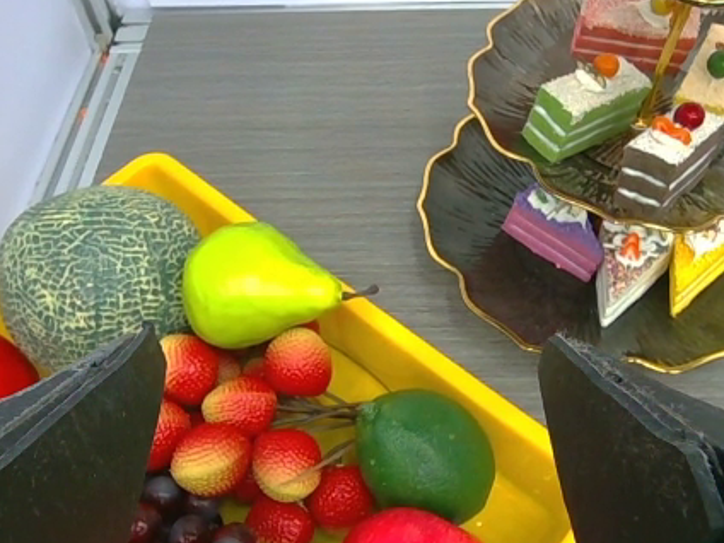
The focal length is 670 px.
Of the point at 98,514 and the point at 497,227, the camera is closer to the point at 98,514.
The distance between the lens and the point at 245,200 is 51.9 cm.
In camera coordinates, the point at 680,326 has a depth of 41.8 cm.
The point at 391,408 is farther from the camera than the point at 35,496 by 24.8 cm.
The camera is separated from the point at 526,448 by 34.4 cm.
